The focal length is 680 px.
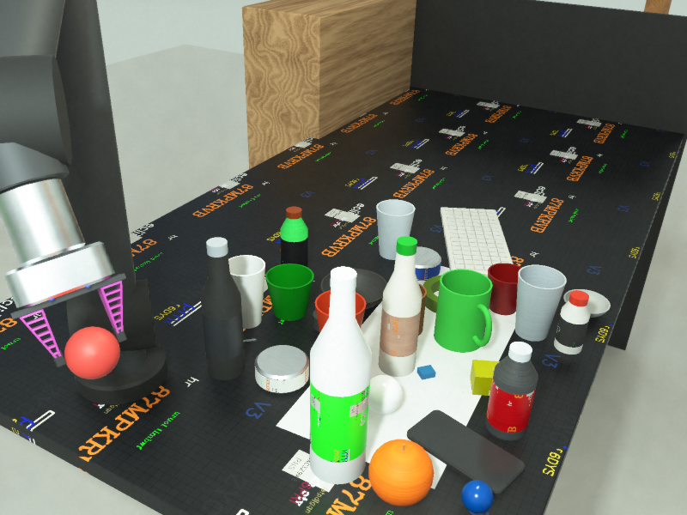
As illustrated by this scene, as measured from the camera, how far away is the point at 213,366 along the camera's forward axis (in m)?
1.057

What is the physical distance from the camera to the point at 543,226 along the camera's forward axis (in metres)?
1.567

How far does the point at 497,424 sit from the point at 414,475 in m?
0.194

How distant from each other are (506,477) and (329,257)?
640 millimetres

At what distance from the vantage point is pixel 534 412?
1020 mm

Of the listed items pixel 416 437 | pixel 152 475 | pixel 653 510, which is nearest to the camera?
pixel 152 475

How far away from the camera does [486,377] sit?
40.60 inches

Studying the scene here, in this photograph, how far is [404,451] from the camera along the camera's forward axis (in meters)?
0.840

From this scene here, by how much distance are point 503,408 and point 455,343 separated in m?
0.206

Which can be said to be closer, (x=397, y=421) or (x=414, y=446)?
(x=414, y=446)

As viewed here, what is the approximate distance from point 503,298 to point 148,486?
2.223 feet

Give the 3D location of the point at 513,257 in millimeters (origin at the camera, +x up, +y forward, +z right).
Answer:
(1, 1436, 360)

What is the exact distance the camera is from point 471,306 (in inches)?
43.18

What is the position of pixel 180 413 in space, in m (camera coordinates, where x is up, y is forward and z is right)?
(-0.230, 0.998, -0.240)

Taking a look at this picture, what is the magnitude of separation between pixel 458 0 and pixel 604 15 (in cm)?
49.2

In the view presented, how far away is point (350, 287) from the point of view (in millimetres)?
768

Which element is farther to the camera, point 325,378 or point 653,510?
point 653,510

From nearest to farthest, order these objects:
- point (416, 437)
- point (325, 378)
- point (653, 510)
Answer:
point (325, 378) → point (416, 437) → point (653, 510)

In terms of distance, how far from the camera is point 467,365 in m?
1.114

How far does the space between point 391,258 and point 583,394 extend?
494 mm

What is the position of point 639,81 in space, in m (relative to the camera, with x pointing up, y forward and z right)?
(0.563, 2.171, 0.949)

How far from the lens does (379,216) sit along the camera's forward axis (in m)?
1.373

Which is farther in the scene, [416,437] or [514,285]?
[514,285]
